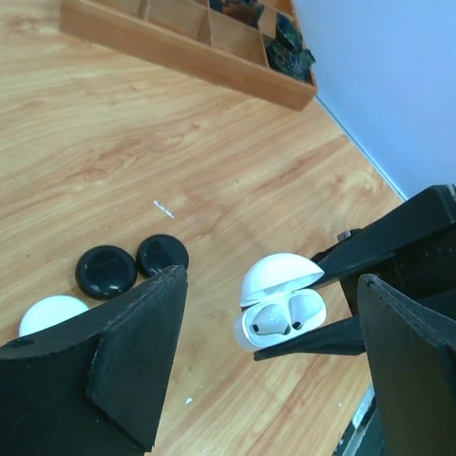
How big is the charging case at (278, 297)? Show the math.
Real size ≈ 4.2 cm
Edge pixels: (276, 254), (281, 342)
Size in pixels = √((281 − 276)² + (342 − 254)²) = 88 px
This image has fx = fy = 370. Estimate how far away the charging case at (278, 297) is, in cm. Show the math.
Depth = focal length × real size ÷ size in pixels = 370 × 4.2 ÷ 88 = 17.7 cm
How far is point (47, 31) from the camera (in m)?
0.415
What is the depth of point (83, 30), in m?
0.426
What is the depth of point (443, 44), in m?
0.576
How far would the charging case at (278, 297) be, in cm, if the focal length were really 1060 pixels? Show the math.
Depth = focal length × real size ÷ size in pixels = 1060 × 4.2 ÷ 88 = 50.6 cm
